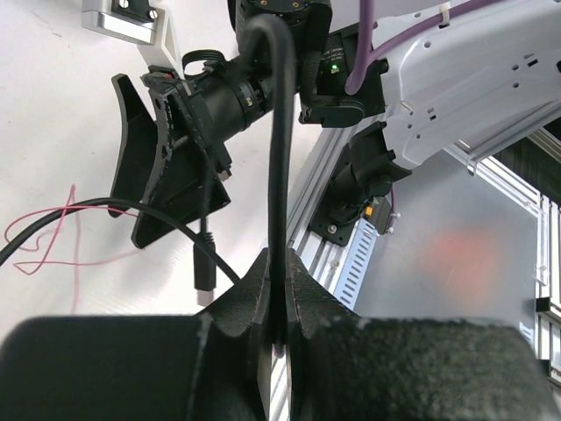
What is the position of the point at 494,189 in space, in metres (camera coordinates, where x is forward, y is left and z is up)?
(0.773, -0.481, 0.059)

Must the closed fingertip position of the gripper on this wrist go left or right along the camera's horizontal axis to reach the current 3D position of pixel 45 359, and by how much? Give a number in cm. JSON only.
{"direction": "left", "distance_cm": 2.1}

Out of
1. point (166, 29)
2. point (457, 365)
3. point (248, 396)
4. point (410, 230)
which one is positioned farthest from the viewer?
point (410, 230)

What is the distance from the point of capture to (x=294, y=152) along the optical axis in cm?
59.3

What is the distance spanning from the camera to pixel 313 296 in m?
0.091

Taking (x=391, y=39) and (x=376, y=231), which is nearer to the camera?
(x=391, y=39)

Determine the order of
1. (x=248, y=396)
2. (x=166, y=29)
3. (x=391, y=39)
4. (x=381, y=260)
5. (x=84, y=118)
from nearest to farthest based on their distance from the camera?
(x=248, y=396), (x=166, y=29), (x=391, y=39), (x=84, y=118), (x=381, y=260)

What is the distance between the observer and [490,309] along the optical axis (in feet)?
2.083

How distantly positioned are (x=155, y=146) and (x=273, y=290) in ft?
0.819

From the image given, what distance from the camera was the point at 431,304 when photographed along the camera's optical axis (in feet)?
1.917

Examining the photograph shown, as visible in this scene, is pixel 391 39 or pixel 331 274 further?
pixel 331 274

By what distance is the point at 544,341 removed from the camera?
66.0 centimetres

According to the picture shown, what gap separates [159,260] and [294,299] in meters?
0.386

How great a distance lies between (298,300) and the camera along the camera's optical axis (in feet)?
0.291

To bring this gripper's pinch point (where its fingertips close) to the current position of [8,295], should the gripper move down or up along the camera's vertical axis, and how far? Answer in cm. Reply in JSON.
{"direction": "down", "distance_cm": 6.7}

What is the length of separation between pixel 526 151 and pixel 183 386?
3178 mm

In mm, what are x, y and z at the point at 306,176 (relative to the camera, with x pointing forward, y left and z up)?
(581, -40, 66)

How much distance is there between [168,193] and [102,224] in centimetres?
21.9

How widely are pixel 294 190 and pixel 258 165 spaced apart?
7.2 centimetres

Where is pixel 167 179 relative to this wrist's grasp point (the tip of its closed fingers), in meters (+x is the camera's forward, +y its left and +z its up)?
(0.106, 0.084, 0.044)

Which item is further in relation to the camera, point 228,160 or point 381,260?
point 381,260

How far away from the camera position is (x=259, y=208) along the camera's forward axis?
1.717ft

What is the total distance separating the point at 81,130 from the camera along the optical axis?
0.460m

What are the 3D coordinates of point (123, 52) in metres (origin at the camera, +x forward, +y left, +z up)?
(0.530, 0.249, 0.255)

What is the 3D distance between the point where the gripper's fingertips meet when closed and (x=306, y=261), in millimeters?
377

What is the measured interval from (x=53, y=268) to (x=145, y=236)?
0.666 ft

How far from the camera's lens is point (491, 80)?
34.7 cm
